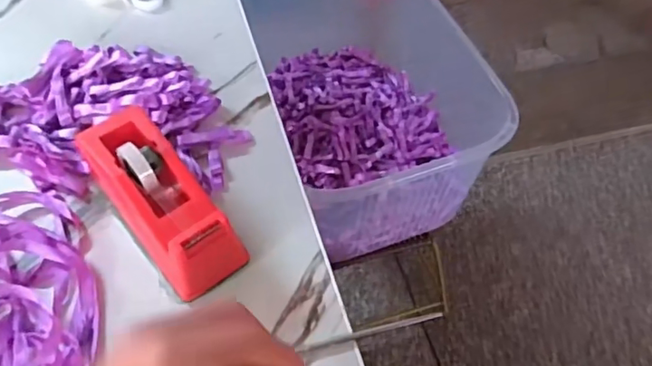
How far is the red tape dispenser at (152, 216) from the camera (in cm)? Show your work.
Edges: (99, 123), (220, 283)
Actual size ≈ 15.8 cm
Size in pixels = √((220 − 99)² + (283 − 123)²) = 201 px
Focal length ≈ 540 px
Distance from the camera = focal length × actual size ÷ size in pixels = 540 × 15.8 ÷ 201 = 42.4 cm
